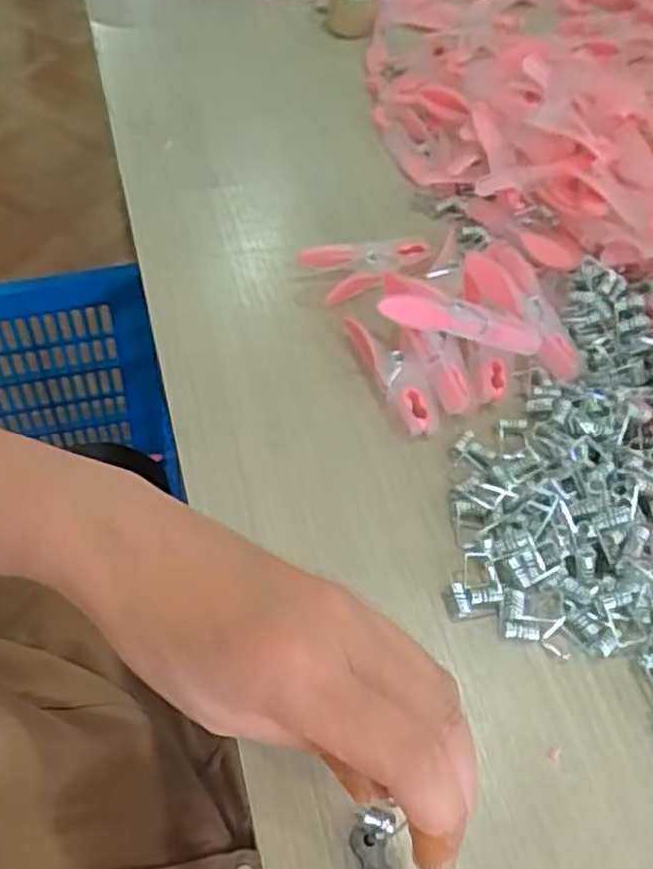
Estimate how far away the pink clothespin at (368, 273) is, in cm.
41.8
